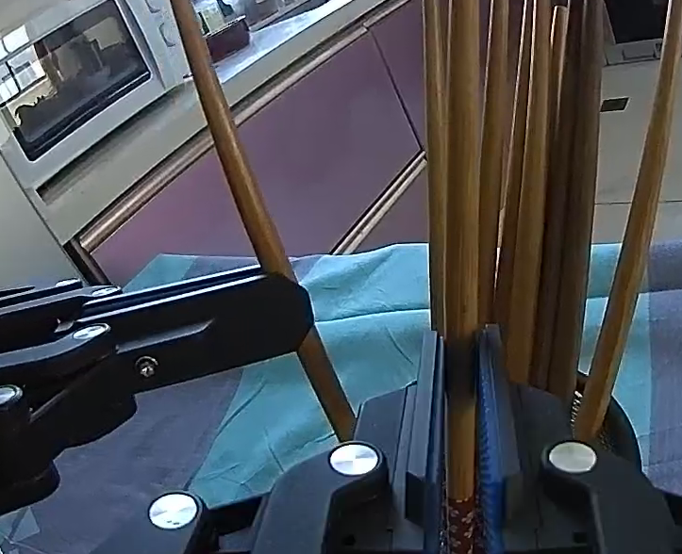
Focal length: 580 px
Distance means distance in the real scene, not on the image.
- Please estimate how far pixel (x=126, y=244) lies from pixel (x=301, y=549).
- Approximately 75.3 centimeters
- What's the range from the camera to pixel (x=126, y=244)?
- Approximately 75.9 centimeters
- distance camera pixel (x=386, y=359)
- Approximately 32.2 centimeters
- How far is pixel (x=352, y=509) away from pixel (x=386, y=359)?
- Approximately 24.6 centimeters
- Give me the depth of pixel (x=569, y=61).
- Approximately 14.1 centimeters
